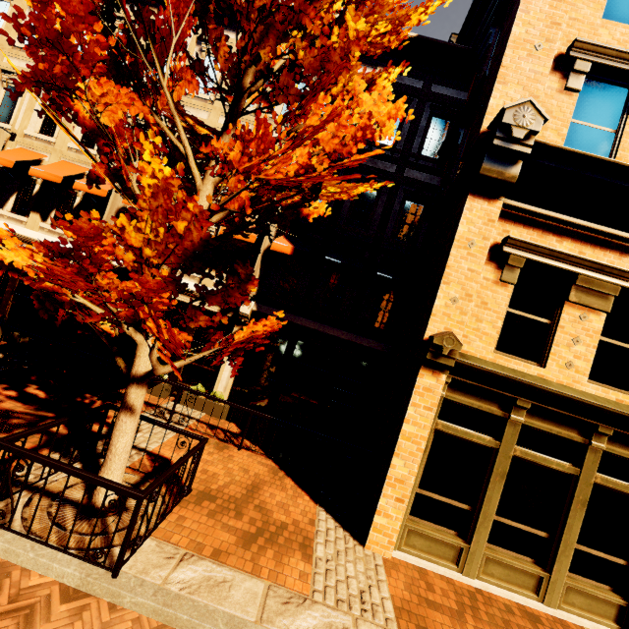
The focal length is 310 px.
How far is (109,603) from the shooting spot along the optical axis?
3.62 metres

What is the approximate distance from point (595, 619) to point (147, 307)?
919cm

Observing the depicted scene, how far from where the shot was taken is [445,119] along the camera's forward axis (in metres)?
10.5

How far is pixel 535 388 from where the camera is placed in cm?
567

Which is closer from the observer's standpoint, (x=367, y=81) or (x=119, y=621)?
(x=119, y=621)

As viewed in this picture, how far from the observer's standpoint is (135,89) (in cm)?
451

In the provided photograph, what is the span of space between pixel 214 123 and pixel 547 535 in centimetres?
1411

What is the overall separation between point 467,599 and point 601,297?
236 inches

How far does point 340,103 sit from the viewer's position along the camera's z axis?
4.76 m

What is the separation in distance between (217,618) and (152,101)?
6.77 meters

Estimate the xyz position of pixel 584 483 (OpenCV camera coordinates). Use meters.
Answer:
(4.96, 3.10, 5.79)

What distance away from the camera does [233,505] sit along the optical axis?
584 cm

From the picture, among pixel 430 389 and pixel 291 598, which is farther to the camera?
pixel 430 389

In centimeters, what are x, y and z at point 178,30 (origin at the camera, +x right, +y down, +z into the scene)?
(-164, -341, 379)

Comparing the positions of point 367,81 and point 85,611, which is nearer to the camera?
point 85,611

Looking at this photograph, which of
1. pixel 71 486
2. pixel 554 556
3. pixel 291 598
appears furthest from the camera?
pixel 554 556

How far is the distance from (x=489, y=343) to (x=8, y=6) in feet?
65.1

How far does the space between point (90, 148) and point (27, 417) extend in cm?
948

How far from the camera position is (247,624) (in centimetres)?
372

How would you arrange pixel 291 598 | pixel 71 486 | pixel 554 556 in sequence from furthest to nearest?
1. pixel 554 556
2. pixel 71 486
3. pixel 291 598

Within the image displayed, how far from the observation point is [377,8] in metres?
4.29

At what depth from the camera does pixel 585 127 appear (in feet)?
20.6

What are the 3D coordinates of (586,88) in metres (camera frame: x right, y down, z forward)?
(5.47, -4.54, 6.33)
